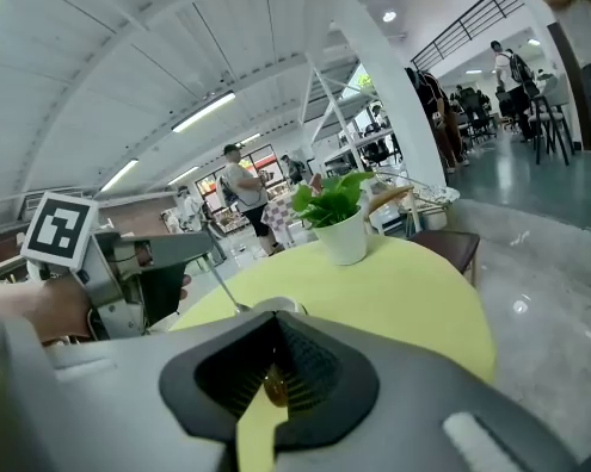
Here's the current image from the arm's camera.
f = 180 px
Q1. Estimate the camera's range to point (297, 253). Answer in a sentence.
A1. Along the camera's viewing axis, point (297, 253) is 0.545 metres out.

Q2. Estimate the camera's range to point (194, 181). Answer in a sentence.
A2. Along the camera's viewing axis, point (194, 181) is 4.215 metres out.

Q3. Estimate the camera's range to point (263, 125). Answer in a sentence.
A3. Along the camera's viewing axis, point (263, 125) is 4.193 metres out.

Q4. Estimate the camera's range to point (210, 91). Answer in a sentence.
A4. Along the camera's viewing axis, point (210, 91) is 2.211 metres out.

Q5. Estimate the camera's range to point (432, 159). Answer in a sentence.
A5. Along the camera's viewing axis, point (432, 159) is 1.310 metres out.

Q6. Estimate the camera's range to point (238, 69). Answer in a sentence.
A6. Along the camera's viewing axis, point (238, 69) is 2.003 metres out.

